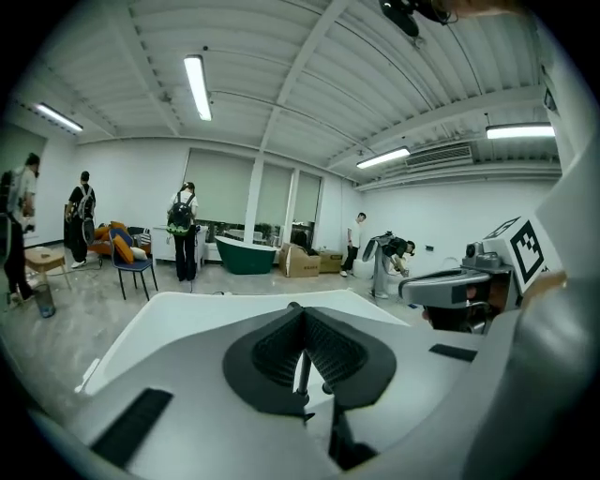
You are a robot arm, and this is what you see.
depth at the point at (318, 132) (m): 2.2
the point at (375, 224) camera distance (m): 3.6
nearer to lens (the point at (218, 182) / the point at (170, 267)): point at (170, 267)
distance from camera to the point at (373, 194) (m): 3.7
